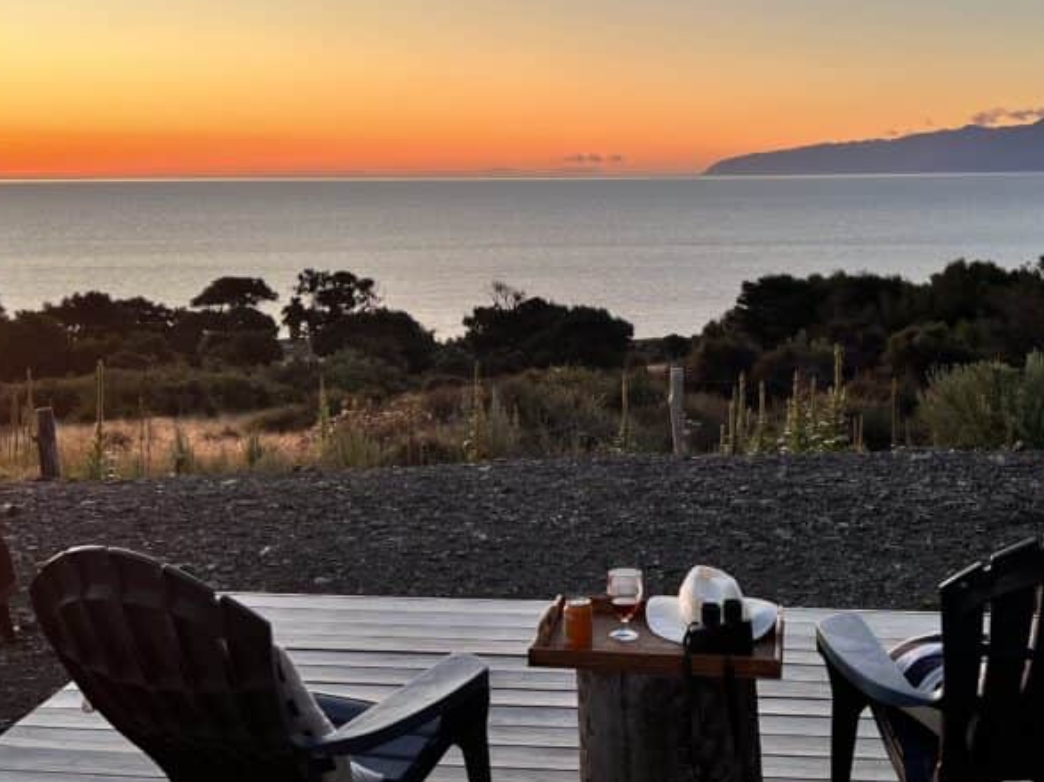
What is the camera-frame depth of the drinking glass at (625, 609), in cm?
281.6
